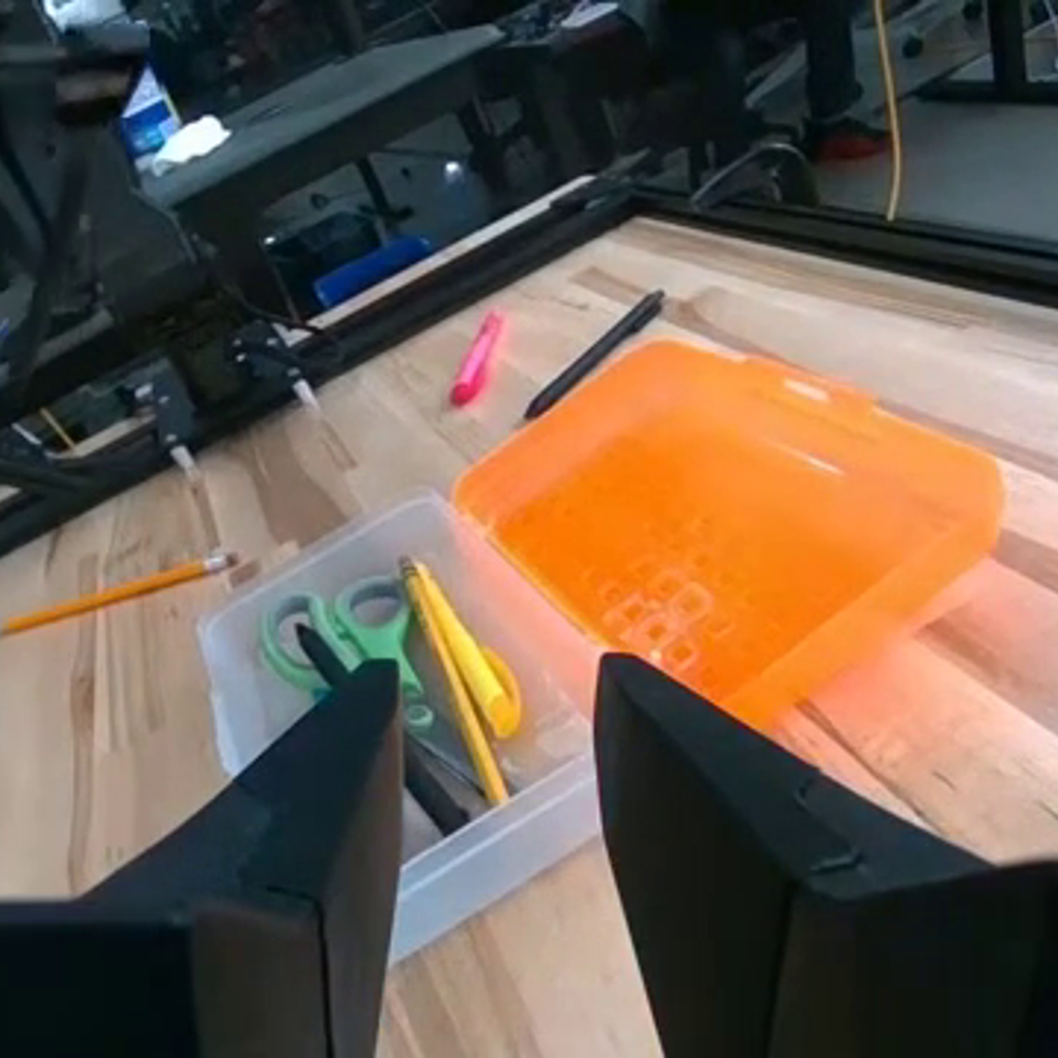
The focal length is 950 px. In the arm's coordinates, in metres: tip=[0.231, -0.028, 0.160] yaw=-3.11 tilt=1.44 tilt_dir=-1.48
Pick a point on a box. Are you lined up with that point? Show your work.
Box: at (465, 871)
Spot straight below the gripper: below the image
Error right in the image ≈ -0.058 m
Error up in the image ≈ 0.109 m
Image right, in the arm's axes = (cos(yaw), sin(yaw)) = (cos(-3.11), sin(-3.11)) = (-1.000, -0.032)
Image up, in the arm's axes = (-sin(yaw), cos(yaw)) = (0.032, -1.000)
Move = error right · image right + error up · image up = -0.058 · (-1.000, -0.032) + 0.109 · (0.032, -1.000) = (0.061, -0.107) m
Goal = tip + move = (0.231, -0.028) + (0.061, -0.107) = (0.292, -0.135) m
Length of the move = √(0.061² + (-0.107)²) = 0.123 m
Lined up (within 0.02 m)? 0.123 ≥ 0.02, so no
